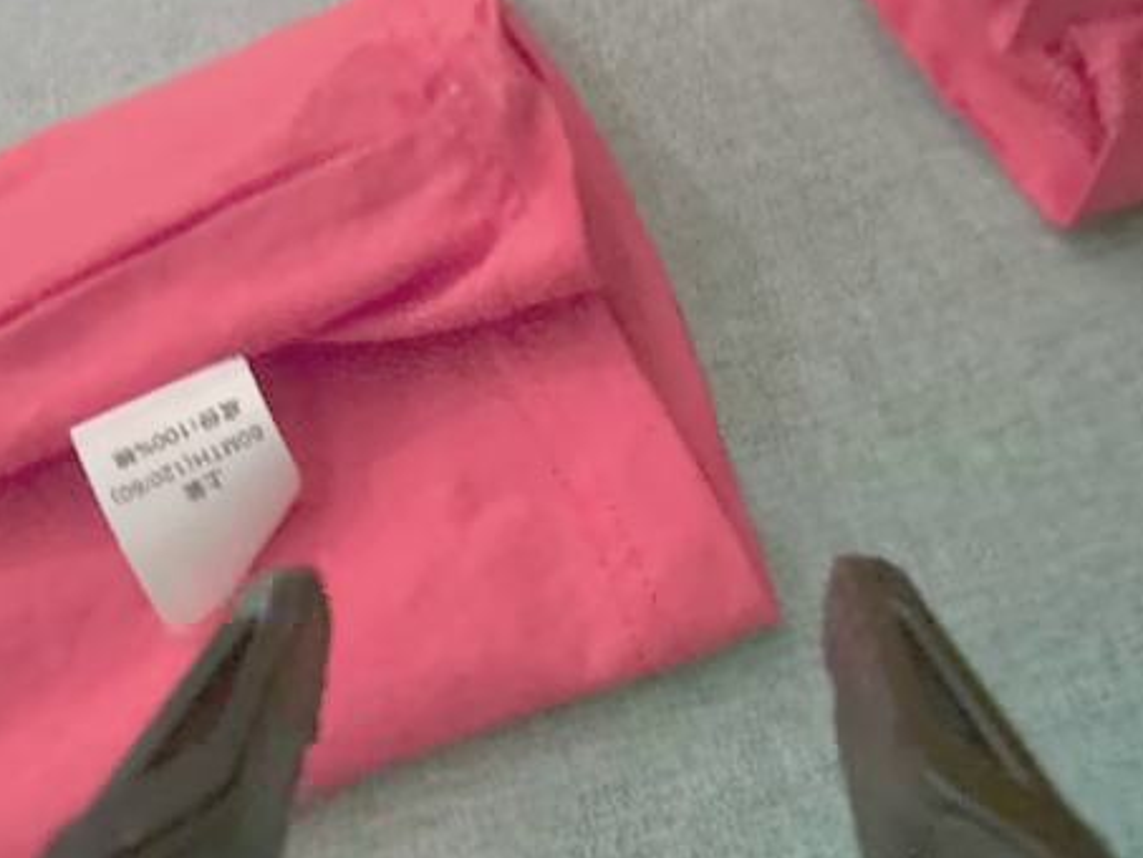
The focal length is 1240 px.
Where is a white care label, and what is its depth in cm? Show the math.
Position in the image: (185, 480)
Edge pixels: (115, 535), (289, 453)
Size in the image = √((289 - 115)² + (535 - 453)²) = 192 px
Actual size ≈ 2.5 cm
Distance = focal length × actual size / size in the image = 1240 × 2.5 / 192 = 16.1 cm
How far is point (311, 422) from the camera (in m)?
0.179
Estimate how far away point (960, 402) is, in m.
0.158
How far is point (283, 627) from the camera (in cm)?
9.7
